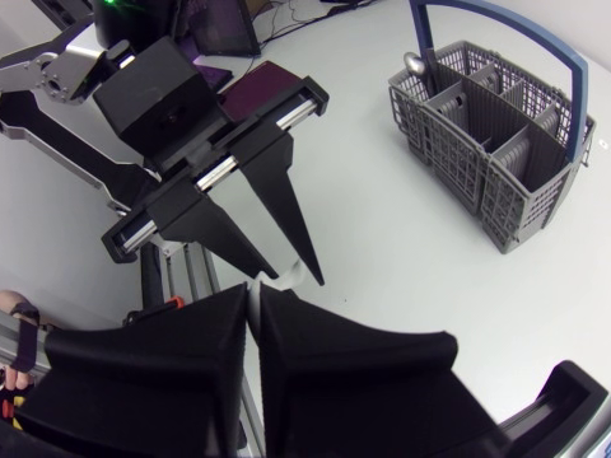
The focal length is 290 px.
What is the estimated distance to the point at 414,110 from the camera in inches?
11.32

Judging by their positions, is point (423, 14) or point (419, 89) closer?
point (423, 14)

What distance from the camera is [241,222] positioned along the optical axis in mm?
461

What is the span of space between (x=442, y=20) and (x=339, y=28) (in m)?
0.31

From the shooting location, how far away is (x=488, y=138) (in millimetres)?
287

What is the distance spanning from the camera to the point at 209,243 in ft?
0.46

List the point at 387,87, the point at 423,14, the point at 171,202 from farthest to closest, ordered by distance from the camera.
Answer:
the point at 387,87, the point at 423,14, the point at 171,202

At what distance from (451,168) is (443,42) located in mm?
411

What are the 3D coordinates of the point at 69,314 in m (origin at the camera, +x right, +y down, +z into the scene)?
(-1.027, 0.411, 0.933)

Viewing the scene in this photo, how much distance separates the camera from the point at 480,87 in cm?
24.4

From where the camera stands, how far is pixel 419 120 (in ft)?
0.96

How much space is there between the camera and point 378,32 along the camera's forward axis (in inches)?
23.79

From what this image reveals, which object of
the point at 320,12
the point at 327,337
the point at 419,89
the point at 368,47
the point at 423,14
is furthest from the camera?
the point at 320,12

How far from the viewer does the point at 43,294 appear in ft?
2.76

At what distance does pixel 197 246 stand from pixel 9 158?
140.2cm

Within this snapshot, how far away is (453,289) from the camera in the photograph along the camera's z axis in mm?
279

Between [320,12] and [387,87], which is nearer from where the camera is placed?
[387,87]

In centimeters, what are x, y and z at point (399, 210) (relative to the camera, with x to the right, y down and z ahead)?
(12.0, -2.2, 35.5)

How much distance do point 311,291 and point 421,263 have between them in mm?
136

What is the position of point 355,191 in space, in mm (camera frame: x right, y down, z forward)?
(71, -51, 399)

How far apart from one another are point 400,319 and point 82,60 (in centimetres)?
36.7

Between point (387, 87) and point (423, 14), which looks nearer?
point (423, 14)

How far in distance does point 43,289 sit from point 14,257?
19.9 cm
